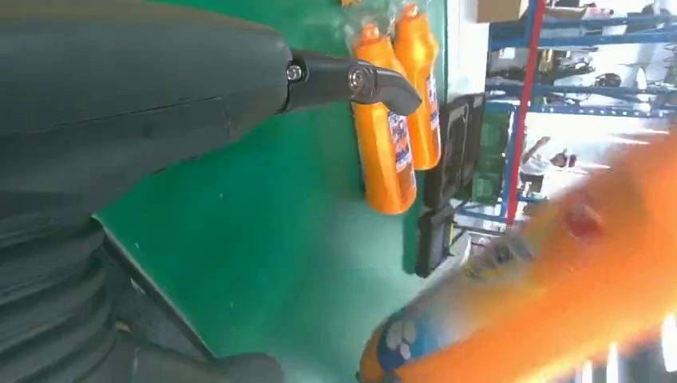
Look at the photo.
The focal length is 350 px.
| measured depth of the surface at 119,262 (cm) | 24.5 |
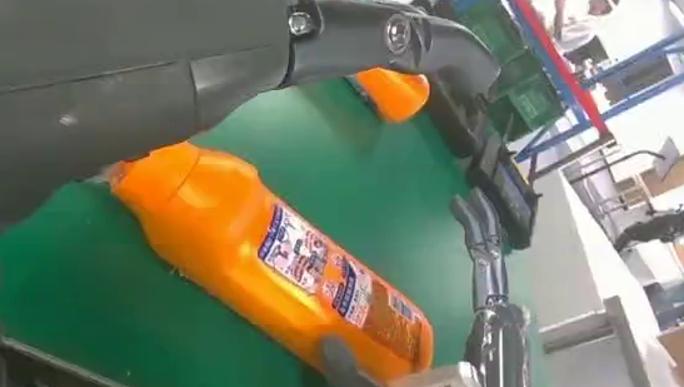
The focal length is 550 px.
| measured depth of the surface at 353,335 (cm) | 36.7 |
